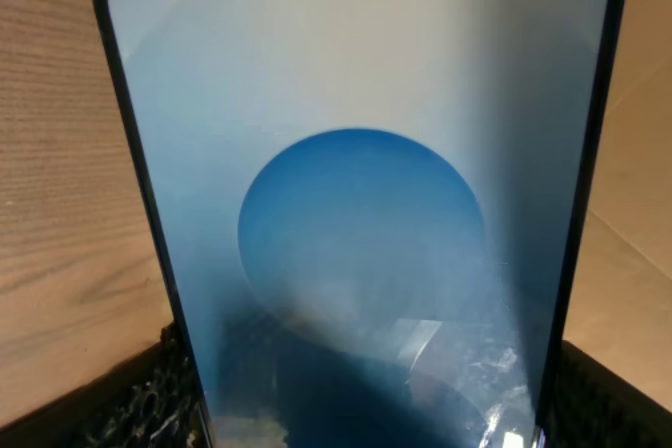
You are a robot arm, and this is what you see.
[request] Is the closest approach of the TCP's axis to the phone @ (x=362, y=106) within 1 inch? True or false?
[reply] false
